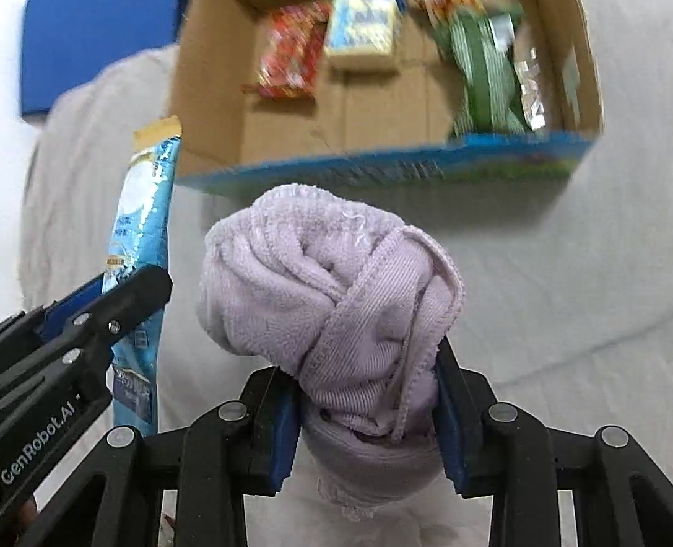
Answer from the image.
The lilac towel at pixel x=332, y=279 sits 0.084 meters from the camera.
Comparing the spot at x=327, y=520 and the spot at x=536, y=55, the more distant object is the spot at x=327, y=520.
In this image, the depth of the spot at x=576, y=190 is roughly 0.262 meters.
In this photo, of the spot at x=543, y=376 and the spot at x=390, y=488, the more distant one is the spot at x=543, y=376.
The camera depth at the spot at x=666, y=424 is 0.218 meters.
The spot at x=516, y=375 lies at roughly 0.279 meters from the camera.
